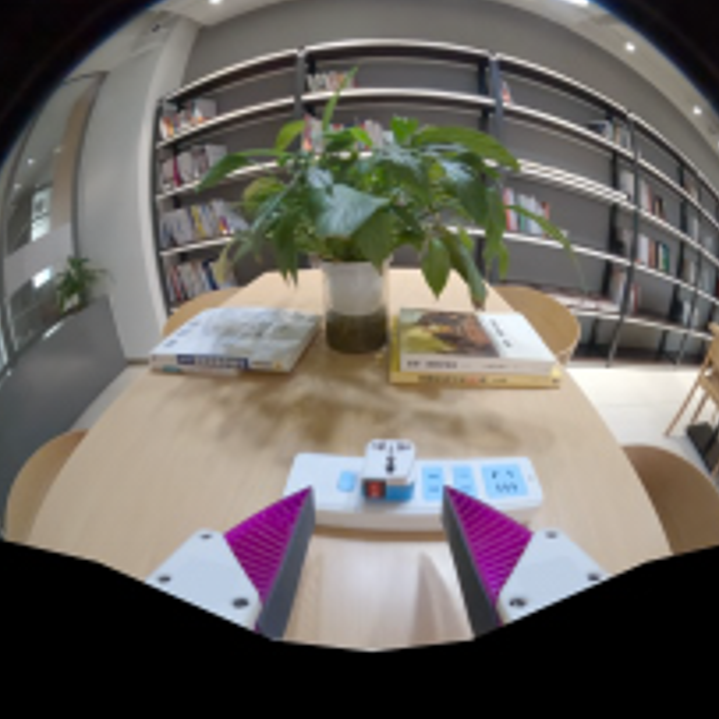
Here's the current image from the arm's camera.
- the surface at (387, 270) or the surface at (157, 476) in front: the surface at (157, 476)
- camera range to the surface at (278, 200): 10.2 inches
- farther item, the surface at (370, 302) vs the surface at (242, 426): the surface at (370, 302)
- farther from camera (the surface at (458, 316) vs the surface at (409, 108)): the surface at (409, 108)
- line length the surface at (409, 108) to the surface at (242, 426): 78.0 inches
